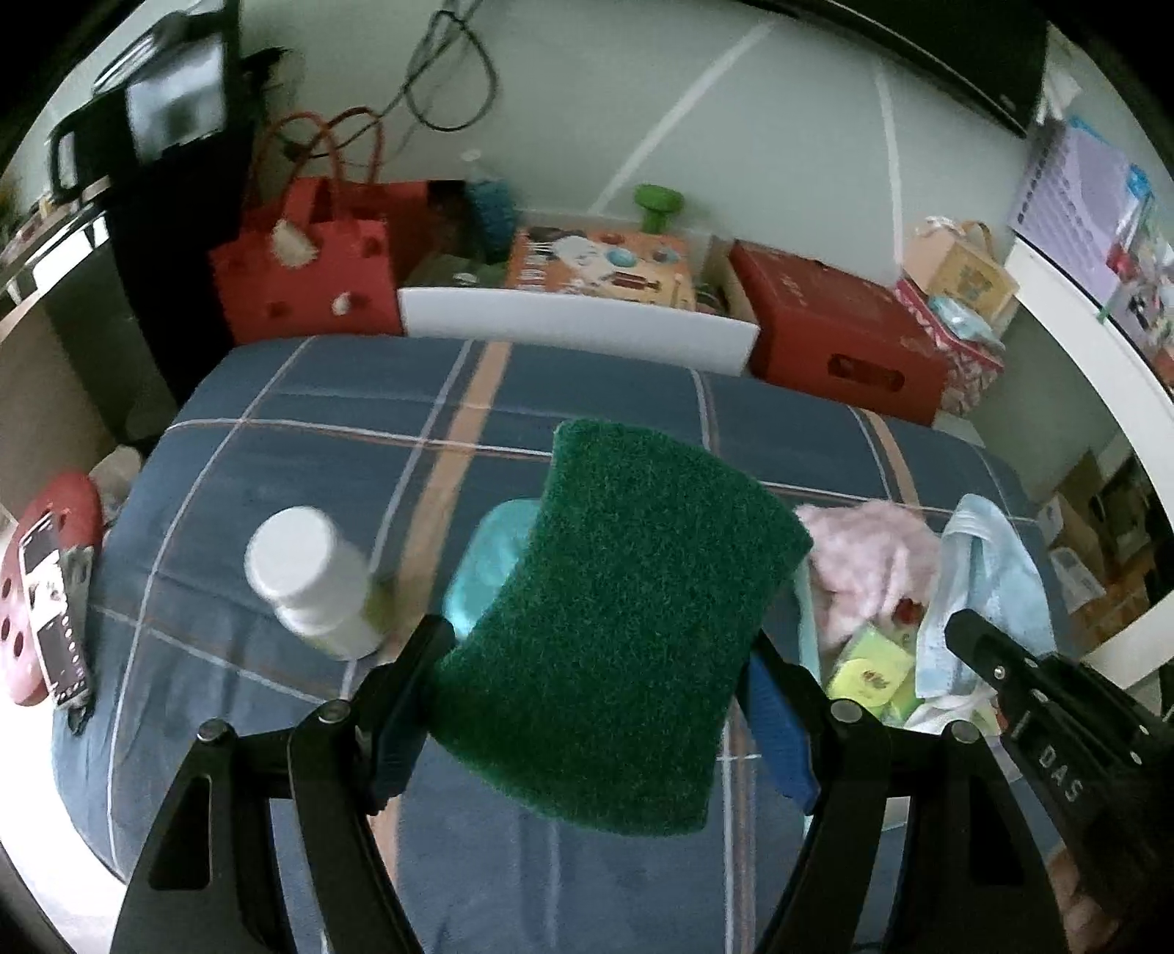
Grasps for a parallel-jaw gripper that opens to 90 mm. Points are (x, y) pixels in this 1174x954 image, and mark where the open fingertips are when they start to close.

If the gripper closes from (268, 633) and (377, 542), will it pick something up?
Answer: Yes

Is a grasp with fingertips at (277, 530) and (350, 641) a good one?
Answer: Yes

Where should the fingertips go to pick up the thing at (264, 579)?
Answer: [[269, 628], [365, 534]]

